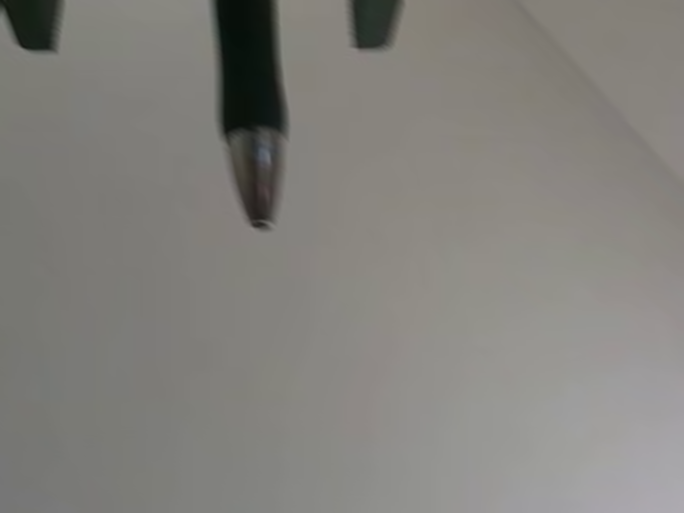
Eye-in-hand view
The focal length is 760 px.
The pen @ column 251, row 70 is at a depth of 140 mm.
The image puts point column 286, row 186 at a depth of 506 mm.
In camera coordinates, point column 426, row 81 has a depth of 692 mm.
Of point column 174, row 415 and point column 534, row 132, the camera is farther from point column 534, row 132.
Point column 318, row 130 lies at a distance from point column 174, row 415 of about 263 mm.
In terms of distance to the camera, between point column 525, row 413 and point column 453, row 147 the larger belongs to point column 453, row 147.
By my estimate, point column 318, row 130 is 560 mm from the camera.
